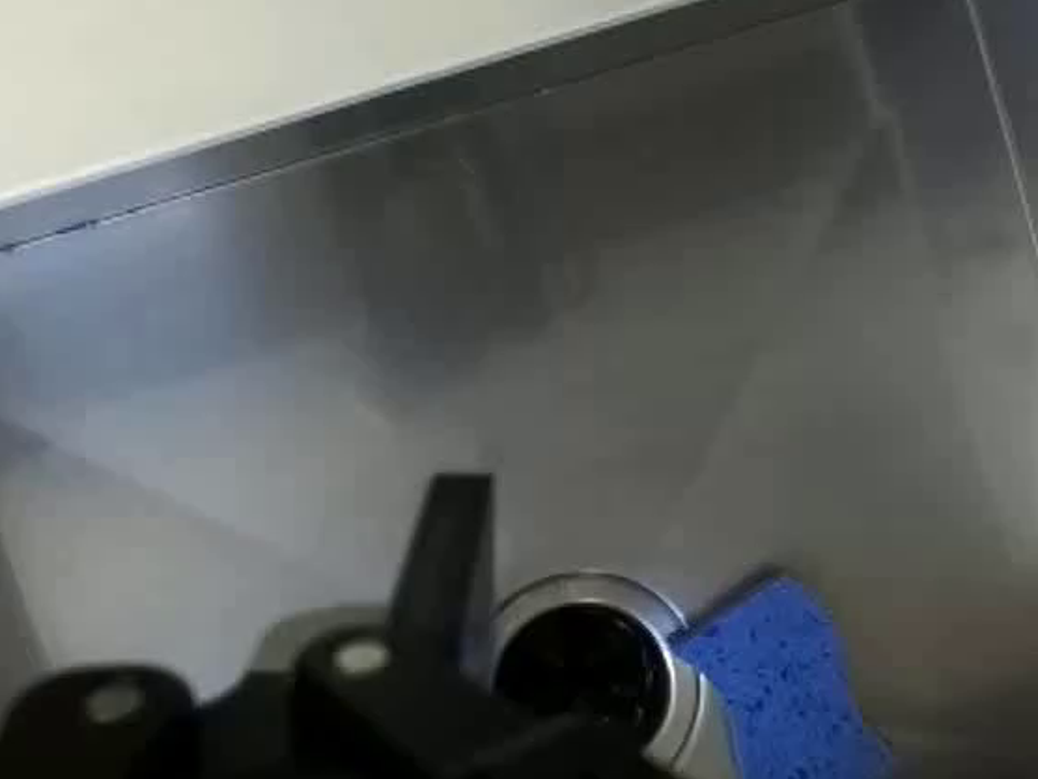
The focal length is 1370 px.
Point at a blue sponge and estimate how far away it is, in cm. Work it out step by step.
Position in the image: (764, 647)
Edges: (731, 731), (847, 670)
Size in the image = √((847 - 731)² + (731 - 670)²) = 131 px
True size ≈ 6.3 cm
Depth = focal length × true size / size in the image = 1370 × 6.3 / 131 = 65.9 cm
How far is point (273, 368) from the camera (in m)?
0.634
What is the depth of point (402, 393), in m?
0.643
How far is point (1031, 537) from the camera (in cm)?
68.5
